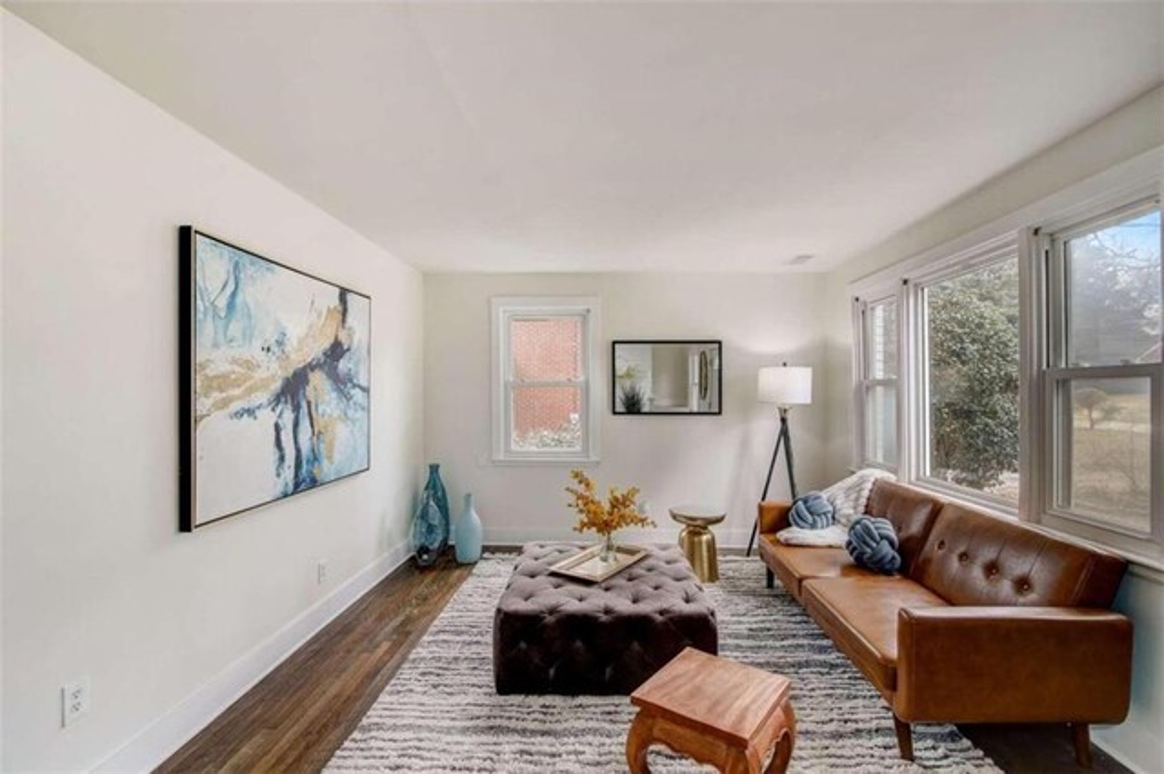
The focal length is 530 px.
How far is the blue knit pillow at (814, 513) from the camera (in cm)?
340.4
